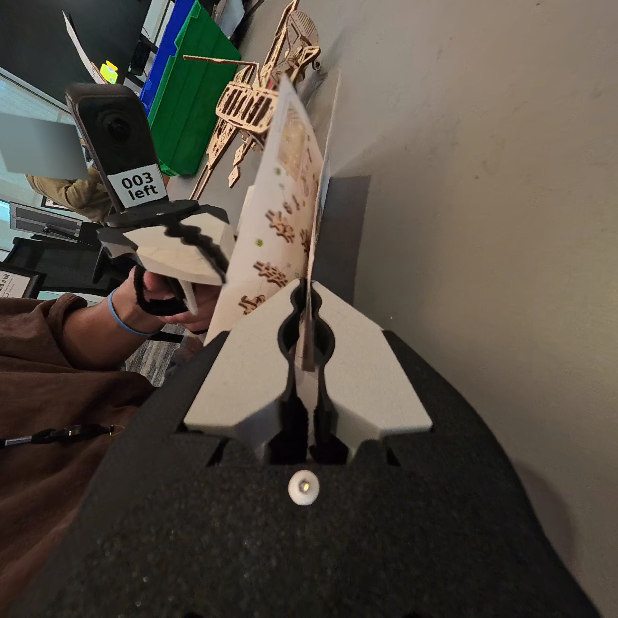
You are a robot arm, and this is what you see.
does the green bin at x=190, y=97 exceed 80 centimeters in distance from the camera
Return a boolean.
False

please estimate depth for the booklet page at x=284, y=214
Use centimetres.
14.7

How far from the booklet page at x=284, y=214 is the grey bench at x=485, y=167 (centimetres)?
11.0

